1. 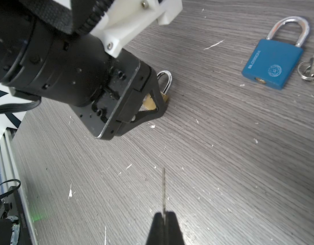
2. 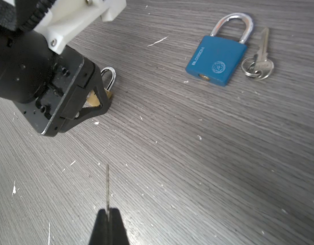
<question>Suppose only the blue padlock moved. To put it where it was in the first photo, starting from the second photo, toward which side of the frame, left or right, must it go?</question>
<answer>right</answer>
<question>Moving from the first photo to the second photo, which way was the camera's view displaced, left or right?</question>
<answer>right</answer>
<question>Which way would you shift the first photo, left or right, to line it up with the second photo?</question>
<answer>left</answer>
